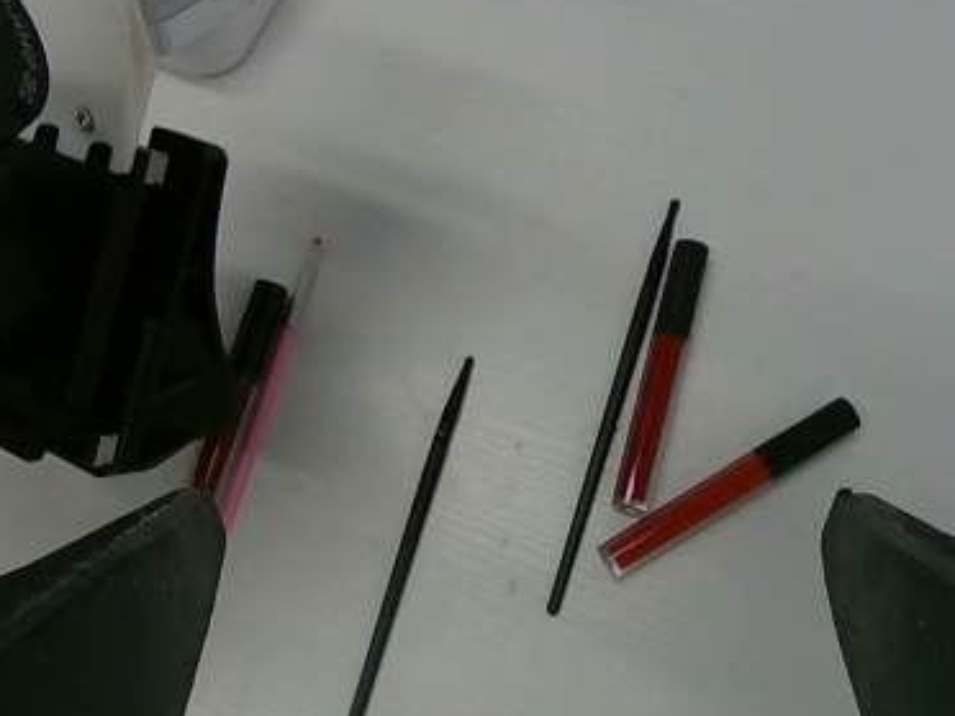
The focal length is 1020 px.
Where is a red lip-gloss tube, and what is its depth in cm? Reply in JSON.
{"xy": [835, 424], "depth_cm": 35.3}
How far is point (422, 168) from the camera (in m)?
0.40
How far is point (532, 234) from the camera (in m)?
0.39
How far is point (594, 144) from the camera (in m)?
0.40
